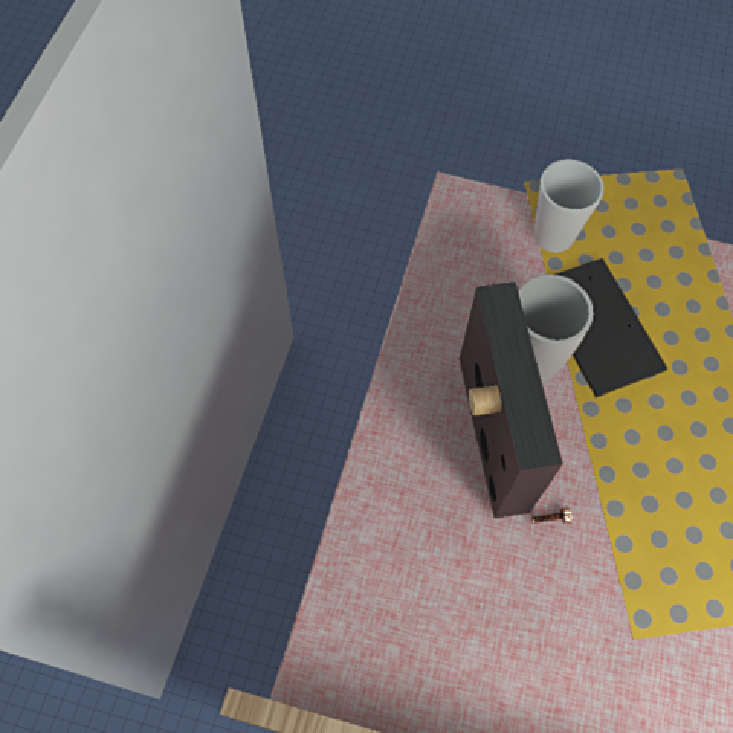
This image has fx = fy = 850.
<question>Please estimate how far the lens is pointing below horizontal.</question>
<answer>65°.</answer>
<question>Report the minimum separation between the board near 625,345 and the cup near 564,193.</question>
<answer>3.0 cm.</answer>
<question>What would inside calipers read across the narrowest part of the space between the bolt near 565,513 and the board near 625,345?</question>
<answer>14.4 cm.</answer>
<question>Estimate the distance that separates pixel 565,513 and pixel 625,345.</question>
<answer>23.4 cm.</answer>
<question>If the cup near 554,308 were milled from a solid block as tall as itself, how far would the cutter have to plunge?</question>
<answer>12.2 cm.</answer>
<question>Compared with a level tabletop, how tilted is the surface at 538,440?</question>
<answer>0°.</answer>
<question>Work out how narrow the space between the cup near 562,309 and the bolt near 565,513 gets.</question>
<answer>15.2 cm.</answer>
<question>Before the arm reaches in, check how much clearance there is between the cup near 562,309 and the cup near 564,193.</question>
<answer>10.6 cm.</answer>
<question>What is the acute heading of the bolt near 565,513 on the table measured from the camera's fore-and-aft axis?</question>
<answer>81°.</answer>
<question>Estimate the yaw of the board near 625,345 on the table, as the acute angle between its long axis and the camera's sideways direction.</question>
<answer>68°.</answer>
